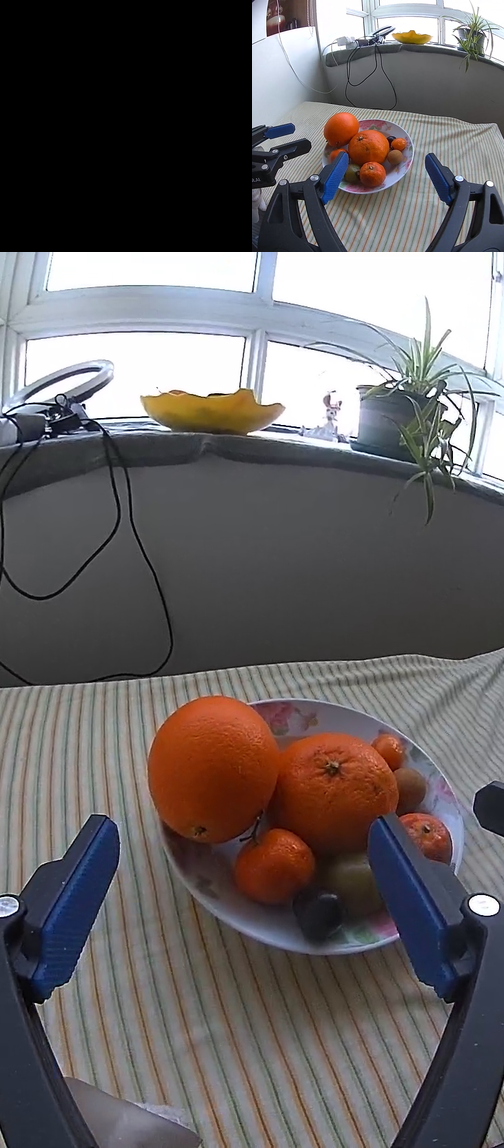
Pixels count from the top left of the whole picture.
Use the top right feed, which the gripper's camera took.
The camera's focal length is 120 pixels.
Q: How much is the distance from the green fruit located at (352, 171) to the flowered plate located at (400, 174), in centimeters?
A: Around 7 centimeters, point to point.
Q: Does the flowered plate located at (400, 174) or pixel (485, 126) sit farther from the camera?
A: Probably pixel (485, 126).
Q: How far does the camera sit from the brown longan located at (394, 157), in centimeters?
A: 19 centimeters or so.
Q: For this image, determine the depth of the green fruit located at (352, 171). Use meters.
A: Approximately 0.17 meters.
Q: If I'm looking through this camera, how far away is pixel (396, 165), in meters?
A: Approximately 0.20 meters.
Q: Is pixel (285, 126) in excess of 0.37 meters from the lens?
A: no
